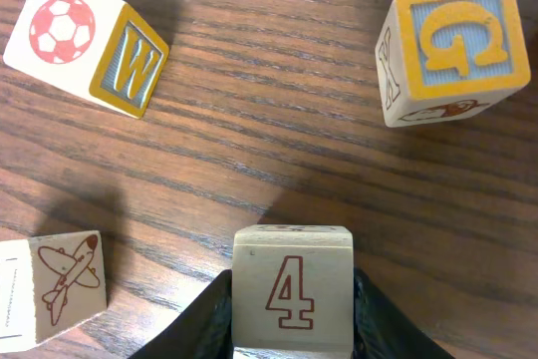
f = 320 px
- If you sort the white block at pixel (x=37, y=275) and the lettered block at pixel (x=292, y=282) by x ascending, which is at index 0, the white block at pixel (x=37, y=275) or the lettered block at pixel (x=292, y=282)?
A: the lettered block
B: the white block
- B
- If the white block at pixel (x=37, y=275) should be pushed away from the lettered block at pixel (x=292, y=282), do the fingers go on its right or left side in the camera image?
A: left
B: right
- B
